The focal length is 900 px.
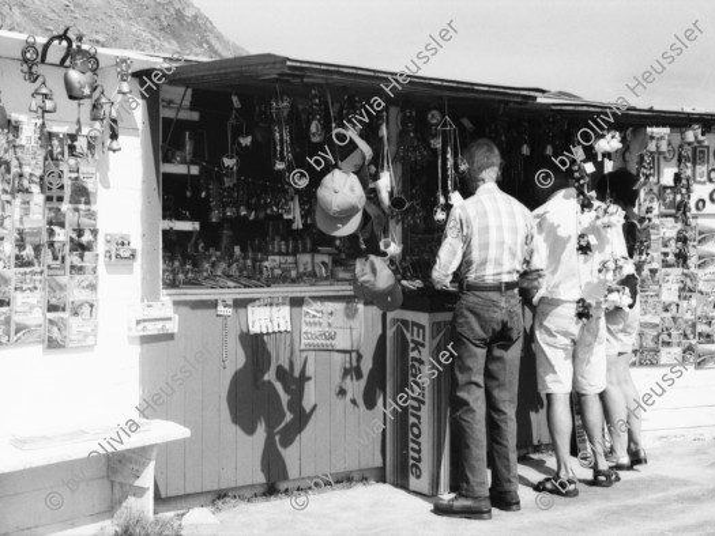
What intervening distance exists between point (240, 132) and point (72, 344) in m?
1.85

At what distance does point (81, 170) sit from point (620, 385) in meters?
4.08

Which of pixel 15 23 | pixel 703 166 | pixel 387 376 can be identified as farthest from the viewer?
pixel 15 23

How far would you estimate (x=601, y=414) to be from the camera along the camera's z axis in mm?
6279

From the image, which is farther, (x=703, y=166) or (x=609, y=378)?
(x=703, y=166)

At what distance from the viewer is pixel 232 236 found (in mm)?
6242

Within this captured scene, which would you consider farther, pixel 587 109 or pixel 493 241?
pixel 587 109

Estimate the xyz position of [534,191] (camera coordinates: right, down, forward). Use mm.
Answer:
(1377, -598, 6962)

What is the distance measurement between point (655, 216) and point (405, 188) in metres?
2.33

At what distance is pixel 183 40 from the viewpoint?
32040 mm

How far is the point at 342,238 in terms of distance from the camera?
6453 millimetres

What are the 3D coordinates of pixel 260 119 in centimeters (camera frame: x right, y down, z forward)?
(-65, -100, 605)

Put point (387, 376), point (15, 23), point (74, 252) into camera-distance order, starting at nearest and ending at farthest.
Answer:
point (74, 252)
point (387, 376)
point (15, 23)

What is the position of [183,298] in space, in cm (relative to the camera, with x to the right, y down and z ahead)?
(-107, 19, 555)

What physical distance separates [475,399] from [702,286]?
314 cm

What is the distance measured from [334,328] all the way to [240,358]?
678 millimetres

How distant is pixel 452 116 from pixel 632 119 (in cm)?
140

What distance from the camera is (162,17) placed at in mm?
33813

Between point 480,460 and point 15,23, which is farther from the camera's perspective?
point 15,23

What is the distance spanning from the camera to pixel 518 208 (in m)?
5.52

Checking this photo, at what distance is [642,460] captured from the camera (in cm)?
665

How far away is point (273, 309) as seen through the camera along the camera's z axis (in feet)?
19.1

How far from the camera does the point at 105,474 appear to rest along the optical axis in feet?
17.4
